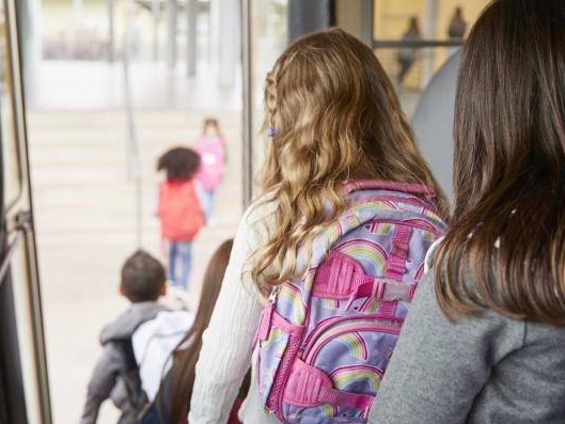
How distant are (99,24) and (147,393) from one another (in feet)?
49.8

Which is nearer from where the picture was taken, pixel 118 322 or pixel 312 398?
pixel 312 398

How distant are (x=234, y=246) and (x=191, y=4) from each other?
3016 millimetres

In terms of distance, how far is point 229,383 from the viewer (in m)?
1.58

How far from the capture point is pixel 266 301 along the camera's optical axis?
1467mm

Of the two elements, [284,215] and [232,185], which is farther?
[232,185]

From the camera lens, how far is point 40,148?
1099 centimetres

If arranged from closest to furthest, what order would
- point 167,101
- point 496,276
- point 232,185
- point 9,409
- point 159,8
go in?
point 496,276 < point 9,409 < point 159,8 < point 232,185 < point 167,101

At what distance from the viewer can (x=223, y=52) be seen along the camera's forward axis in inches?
266

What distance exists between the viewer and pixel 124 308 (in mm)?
6416

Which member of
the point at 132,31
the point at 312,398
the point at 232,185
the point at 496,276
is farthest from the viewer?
the point at 132,31

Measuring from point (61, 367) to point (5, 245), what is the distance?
9.43 feet

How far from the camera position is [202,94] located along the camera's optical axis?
12178mm

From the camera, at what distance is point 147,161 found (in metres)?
10.7

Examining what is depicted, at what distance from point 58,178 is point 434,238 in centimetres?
926

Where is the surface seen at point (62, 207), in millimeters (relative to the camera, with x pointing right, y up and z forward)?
(-2746, 53, 9267)

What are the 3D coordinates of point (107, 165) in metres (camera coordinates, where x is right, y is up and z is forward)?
(-2.52, 0.68, 10.69)

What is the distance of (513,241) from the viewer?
97cm

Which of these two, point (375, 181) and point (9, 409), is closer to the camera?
point (375, 181)

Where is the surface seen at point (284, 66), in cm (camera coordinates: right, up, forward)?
(0, 31, 163)

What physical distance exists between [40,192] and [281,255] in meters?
8.81

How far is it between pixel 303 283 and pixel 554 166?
535mm

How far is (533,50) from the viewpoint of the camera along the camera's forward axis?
1053 mm
